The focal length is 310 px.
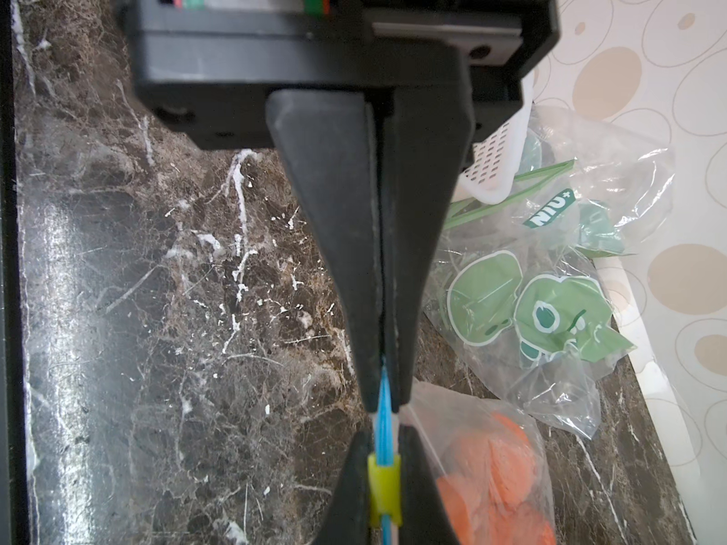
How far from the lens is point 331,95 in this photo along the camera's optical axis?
62 mm

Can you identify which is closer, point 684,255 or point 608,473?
point 608,473

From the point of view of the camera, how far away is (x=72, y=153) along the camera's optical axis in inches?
10.33

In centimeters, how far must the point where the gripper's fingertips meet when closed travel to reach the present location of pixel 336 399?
20.4

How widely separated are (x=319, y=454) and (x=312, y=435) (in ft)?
0.053

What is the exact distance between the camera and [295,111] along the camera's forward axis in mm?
62

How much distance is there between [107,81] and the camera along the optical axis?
28.6 centimetres

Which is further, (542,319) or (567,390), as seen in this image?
(542,319)

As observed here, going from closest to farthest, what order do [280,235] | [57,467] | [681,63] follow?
[57,467] → [280,235] → [681,63]

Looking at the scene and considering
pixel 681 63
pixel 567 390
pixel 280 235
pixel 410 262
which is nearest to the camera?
pixel 410 262

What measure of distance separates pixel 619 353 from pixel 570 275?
0.105 m

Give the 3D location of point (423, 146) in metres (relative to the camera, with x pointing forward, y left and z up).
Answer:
(0.067, -0.014, 0.026)

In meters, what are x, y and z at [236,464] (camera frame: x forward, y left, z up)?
(0.247, 0.098, -0.141)

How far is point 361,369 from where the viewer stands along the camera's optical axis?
0.082 m

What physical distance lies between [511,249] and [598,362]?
17.6 centimetres

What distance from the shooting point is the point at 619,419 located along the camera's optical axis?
0.430 metres

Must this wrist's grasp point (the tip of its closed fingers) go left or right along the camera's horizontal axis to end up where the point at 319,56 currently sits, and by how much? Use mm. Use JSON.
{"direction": "left", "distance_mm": 16}

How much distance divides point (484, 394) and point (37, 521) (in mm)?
375

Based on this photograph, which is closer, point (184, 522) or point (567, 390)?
point (184, 522)

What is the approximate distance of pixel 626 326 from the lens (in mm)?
515

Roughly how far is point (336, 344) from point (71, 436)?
7.55 inches

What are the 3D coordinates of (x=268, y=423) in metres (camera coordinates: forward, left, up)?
(0.262, 0.078, -0.118)

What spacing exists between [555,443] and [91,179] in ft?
1.811

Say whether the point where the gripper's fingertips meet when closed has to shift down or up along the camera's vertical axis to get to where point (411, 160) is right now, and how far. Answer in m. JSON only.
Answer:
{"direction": "up", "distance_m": 0.074}

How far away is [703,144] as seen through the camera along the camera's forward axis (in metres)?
0.407

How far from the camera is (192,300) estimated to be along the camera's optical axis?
0.872 ft

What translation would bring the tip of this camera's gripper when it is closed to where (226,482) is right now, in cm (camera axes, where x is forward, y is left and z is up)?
(14.7, 11.2, -9.9)
